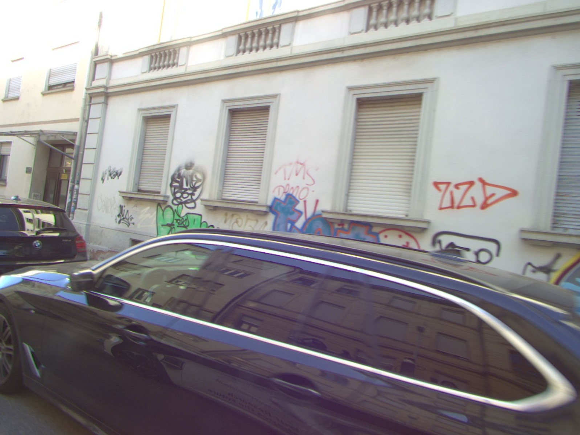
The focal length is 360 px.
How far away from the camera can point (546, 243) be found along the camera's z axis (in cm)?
438

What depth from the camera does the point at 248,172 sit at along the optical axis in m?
7.10

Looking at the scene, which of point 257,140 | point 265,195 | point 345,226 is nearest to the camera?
point 345,226

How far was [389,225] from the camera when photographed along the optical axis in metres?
5.40

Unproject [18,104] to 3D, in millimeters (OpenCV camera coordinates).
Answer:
(-9391, -3738, 12358)

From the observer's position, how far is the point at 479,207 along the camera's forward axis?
16.0 feet

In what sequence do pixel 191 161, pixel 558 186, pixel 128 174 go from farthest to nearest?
pixel 128 174 > pixel 191 161 > pixel 558 186

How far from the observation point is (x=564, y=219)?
14.8ft

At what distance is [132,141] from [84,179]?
81.3 inches

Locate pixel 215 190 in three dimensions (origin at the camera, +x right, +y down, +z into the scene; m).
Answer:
(-1.53, -0.53, 7.32)

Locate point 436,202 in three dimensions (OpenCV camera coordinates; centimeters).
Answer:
(210, -21, 516)

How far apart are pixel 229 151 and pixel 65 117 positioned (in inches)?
258

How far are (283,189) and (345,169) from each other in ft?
4.01

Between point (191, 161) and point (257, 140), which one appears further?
point (191, 161)

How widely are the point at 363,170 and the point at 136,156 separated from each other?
5.81 m

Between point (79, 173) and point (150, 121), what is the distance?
2.82 m

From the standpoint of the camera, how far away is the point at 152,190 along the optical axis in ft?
28.0

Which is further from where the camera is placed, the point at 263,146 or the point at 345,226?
the point at 263,146

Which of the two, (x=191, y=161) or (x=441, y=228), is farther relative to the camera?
(x=191, y=161)

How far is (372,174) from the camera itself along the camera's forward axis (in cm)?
580

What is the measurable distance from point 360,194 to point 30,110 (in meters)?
11.8

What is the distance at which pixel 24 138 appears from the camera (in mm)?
11925

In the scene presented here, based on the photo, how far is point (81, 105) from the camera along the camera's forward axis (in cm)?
1002
